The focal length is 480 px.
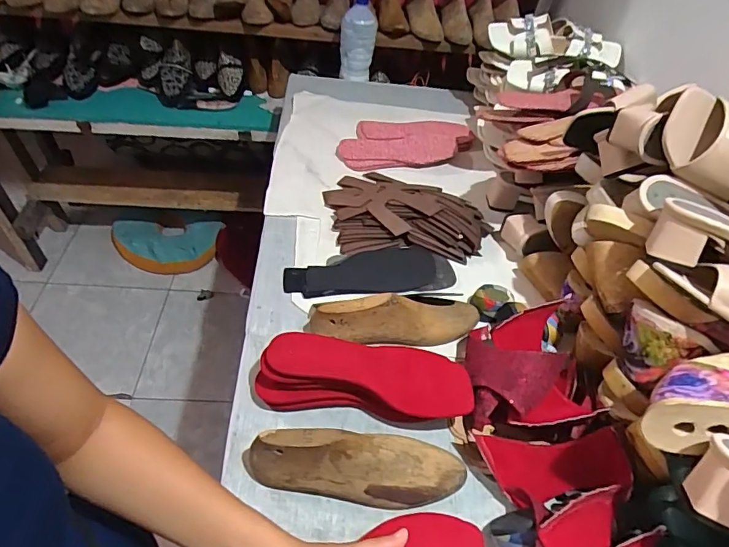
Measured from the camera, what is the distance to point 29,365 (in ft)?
0.96

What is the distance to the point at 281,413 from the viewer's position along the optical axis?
600 millimetres

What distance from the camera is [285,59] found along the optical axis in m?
1.36

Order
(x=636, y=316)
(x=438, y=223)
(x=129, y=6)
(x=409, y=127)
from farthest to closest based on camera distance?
(x=129, y=6) > (x=409, y=127) > (x=438, y=223) > (x=636, y=316)

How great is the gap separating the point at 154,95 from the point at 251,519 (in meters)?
1.29

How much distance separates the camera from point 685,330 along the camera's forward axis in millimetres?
492

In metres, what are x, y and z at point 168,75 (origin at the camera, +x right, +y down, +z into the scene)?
(-0.536, -0.543, 1.301)

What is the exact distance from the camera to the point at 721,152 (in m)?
0.52

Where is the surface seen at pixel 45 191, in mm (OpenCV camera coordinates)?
(-1117, -287, 1665)

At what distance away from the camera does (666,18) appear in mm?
1016

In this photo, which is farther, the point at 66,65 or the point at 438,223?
the point at 66,65

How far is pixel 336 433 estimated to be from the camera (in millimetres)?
505

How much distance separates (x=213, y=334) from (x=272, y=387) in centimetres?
106.1

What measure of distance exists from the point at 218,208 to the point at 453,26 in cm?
95.6

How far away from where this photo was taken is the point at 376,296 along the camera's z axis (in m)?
0.64

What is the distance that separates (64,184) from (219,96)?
0.74 meters

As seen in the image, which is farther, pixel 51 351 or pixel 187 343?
pixel 187 343

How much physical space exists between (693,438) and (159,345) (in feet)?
4.81

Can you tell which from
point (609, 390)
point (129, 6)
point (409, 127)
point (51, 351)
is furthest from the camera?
point (129, 6)

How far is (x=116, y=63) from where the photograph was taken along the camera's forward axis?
52.25 inches

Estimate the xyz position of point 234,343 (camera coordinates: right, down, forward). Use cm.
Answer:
(-42.2, 22.7, 154.0)

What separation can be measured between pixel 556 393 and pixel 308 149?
653mm
